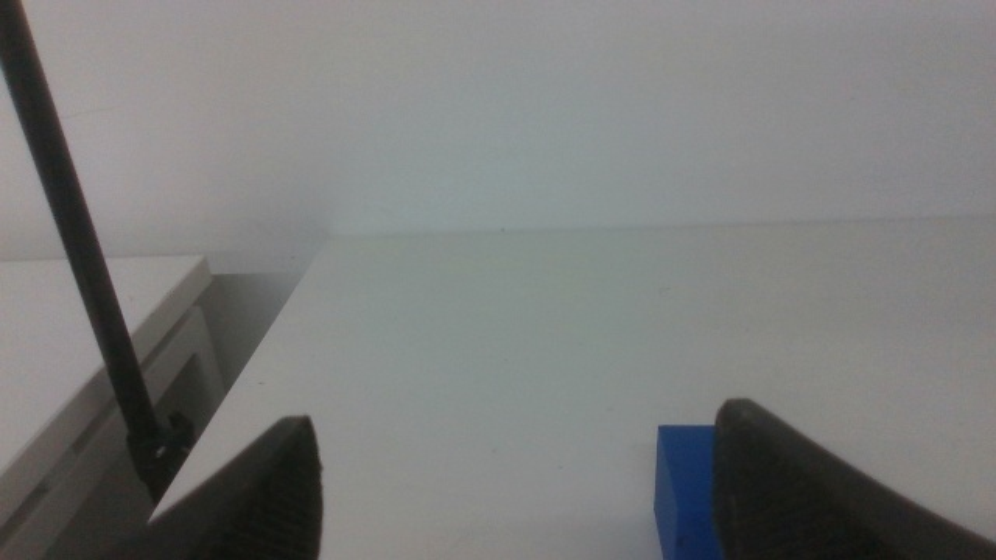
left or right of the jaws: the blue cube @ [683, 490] Right.
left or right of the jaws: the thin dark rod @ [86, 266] Left.
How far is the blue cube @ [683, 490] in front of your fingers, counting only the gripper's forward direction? 122mm.
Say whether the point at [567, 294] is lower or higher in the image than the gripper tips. Higher.
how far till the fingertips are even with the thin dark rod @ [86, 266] 306mm.
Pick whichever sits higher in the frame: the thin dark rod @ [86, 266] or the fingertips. The thin dark rod @ [86, 266].
